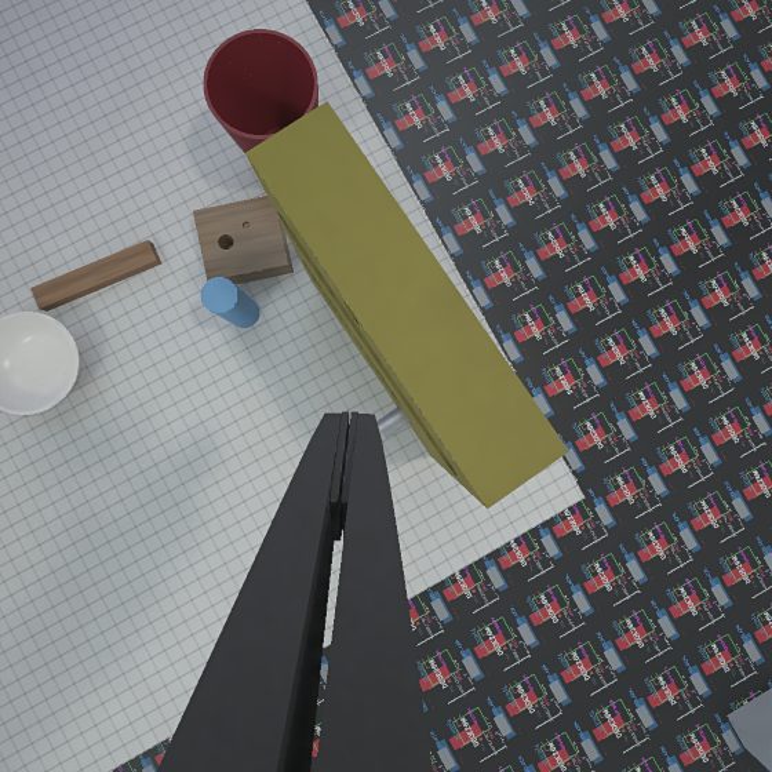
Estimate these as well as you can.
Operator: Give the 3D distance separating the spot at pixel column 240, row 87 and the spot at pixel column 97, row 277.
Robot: Around 215mm.
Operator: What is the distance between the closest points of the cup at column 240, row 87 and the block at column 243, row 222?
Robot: Around 17mm.
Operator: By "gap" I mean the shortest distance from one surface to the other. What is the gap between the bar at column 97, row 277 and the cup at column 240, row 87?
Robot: Around 122mm.
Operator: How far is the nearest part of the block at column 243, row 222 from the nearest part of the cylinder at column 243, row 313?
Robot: Around 14mm.
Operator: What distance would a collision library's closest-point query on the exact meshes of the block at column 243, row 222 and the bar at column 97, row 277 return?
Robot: Around 47mm.
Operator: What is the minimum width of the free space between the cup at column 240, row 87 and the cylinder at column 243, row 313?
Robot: Around 105mm.
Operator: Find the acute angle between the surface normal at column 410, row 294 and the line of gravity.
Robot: Around 0°.
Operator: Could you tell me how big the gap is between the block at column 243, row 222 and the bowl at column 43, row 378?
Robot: Around 128mm.
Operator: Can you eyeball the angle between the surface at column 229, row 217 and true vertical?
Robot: Around 90°.
